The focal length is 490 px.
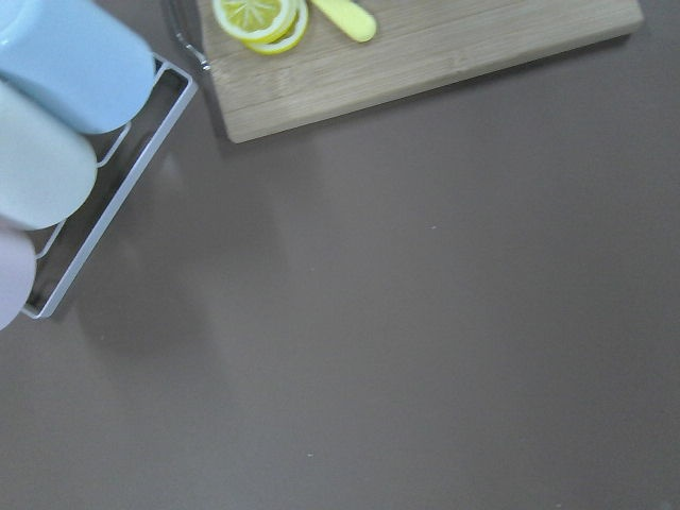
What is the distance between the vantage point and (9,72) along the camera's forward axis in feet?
0.835

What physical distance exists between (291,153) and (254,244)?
7.8 cm

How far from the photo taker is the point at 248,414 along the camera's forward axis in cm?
38.2

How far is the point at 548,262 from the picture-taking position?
1.238 feet

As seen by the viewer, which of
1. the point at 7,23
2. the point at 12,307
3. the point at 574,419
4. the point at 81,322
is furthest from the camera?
the point at 81,322

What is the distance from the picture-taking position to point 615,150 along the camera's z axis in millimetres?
380

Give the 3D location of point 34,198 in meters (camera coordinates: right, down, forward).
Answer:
(-0.177, -0.035, 0.284)

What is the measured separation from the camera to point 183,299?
1.279 ft

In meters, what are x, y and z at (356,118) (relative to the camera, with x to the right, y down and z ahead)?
(0.013, -0.111, 0.392)

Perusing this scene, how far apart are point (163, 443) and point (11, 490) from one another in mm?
129

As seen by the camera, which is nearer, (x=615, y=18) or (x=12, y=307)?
(x=12, y=307)

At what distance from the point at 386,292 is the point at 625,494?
231 mm

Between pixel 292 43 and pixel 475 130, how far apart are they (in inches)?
6.12

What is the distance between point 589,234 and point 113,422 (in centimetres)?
39.6

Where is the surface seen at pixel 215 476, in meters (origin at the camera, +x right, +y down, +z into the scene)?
(-0.096, 0.168, 0.380)

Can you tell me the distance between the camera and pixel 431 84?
1.240 ft

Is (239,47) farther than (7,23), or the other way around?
(239,47)

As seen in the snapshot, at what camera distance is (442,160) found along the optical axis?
0.386 metres

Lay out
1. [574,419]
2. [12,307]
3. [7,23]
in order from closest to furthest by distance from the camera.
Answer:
[7,23]
[12,307]
[574,419]

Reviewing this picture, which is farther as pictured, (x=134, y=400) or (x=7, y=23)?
(x=134, y=400)

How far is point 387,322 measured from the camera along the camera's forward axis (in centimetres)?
38.1

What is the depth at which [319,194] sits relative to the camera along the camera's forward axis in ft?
1.278
